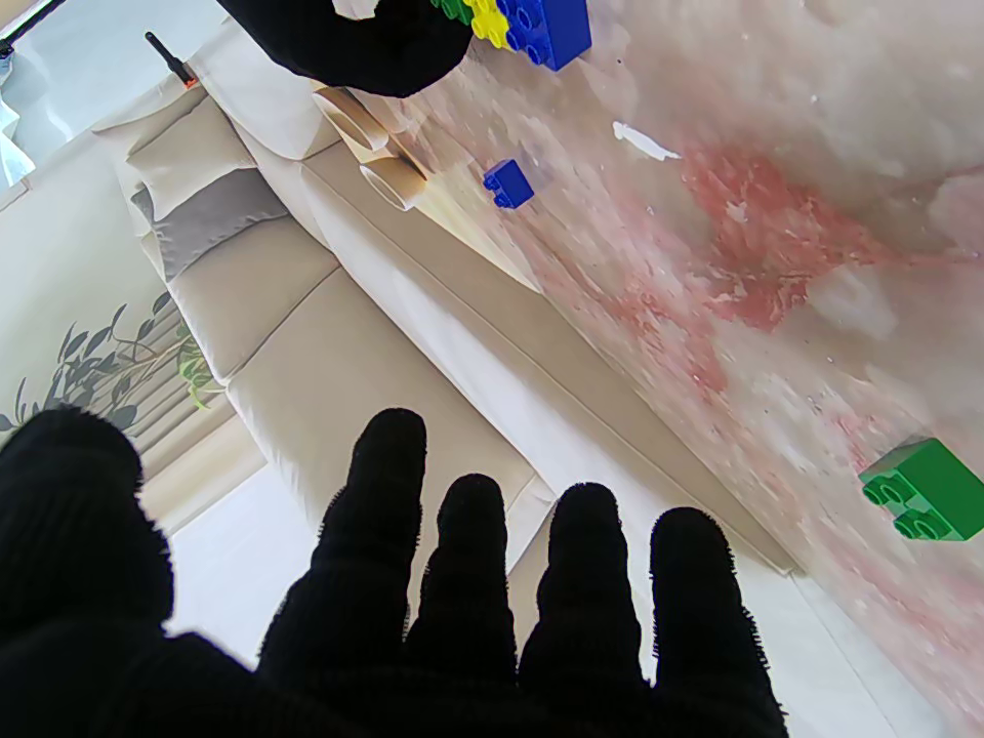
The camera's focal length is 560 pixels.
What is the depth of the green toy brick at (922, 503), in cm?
20.5
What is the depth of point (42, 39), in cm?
192.4
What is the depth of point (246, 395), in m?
0.653
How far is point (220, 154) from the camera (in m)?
0.853
